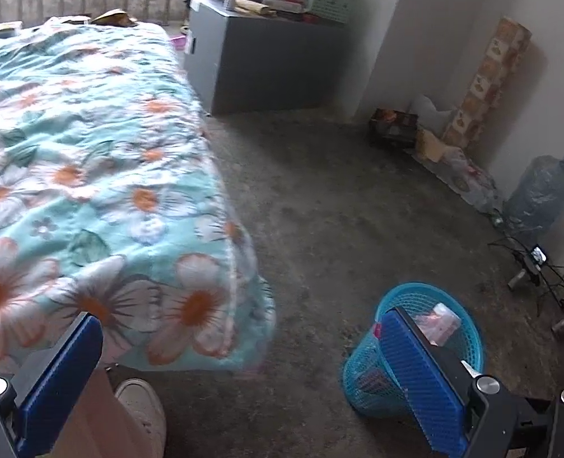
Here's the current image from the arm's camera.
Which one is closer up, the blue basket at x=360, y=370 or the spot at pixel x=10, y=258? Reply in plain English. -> The blue basket at x=360, y=370 and the spot at pixel x=10, y=258 differ in depth, and the closer of them is the spot at pixel x=10, y=258.
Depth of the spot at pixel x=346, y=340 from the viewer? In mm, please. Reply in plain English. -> The z-distance from the camera to the spot at pixel x=346, y=340 is 778mm.
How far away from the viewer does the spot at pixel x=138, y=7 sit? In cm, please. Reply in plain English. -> The depth of the spot at pixel x=138, y=7 is 189.1cm.
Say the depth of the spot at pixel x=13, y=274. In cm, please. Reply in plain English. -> The z-distance from the camera to the spot at pixel x=13, y=274 is 14.9cm.
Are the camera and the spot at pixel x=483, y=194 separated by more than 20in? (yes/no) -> Yes
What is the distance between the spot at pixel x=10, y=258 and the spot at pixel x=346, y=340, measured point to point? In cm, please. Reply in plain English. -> The direct distance between the spot at pixel x=10, y=258 and the spot at pixel x=346, y=340 works out to 74.0cm.
